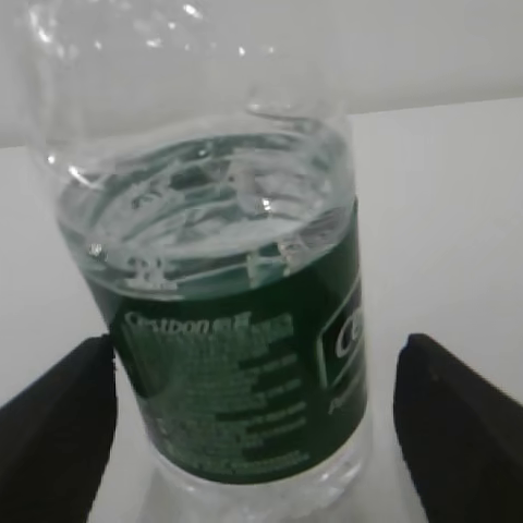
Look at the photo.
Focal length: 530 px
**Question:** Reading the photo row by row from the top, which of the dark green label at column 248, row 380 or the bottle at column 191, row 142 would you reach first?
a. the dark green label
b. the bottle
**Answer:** b

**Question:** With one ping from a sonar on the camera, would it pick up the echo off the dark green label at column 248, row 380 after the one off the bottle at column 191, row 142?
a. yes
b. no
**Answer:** b

